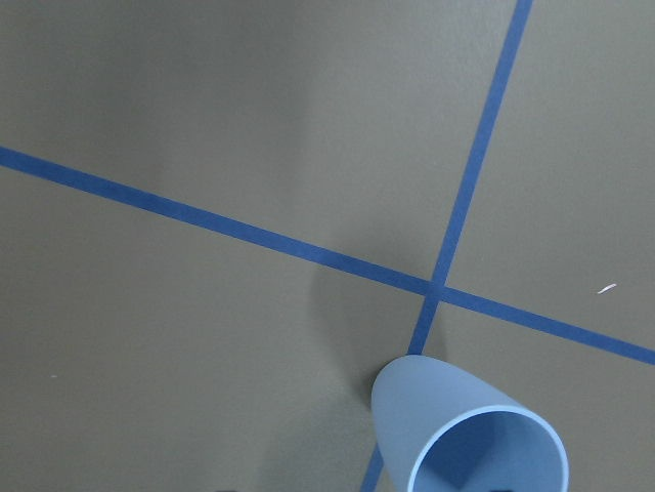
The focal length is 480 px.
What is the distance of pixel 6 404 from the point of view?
0.274m

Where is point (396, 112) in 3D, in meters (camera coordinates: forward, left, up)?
(0.292, -0.042, 0.084)

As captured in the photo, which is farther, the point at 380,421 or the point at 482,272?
the point at 482,272

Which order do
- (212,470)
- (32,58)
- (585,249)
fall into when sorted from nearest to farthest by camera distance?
(32,58)
(212,470)
(585,249)

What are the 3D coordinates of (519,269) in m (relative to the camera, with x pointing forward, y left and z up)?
(0.317, -0.127, -0.013)

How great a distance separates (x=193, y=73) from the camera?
0.887 feet

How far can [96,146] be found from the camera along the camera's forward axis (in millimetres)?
267

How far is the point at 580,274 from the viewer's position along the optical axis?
1.066 ft

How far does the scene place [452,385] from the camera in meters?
0.238

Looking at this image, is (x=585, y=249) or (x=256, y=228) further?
(x=585, y=249)

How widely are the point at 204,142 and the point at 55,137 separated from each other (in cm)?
8.0

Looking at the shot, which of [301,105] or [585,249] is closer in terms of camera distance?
[301,105]

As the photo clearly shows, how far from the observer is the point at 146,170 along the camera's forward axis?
0.272m

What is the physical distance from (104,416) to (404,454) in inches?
7.13

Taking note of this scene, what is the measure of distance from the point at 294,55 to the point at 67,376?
23.0 cm

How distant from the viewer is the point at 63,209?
26.8 centimetres

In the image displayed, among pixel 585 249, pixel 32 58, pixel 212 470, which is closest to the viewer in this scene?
pixel 32 58

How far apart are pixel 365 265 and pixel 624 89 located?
20.9 centimetres

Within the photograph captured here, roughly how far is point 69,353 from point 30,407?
3.9 cm

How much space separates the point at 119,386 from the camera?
28.3 cm

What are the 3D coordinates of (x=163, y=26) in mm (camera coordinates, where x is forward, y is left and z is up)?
(265, 92, 124)

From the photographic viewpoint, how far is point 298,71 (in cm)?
27.9

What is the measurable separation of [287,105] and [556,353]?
9.62 inches
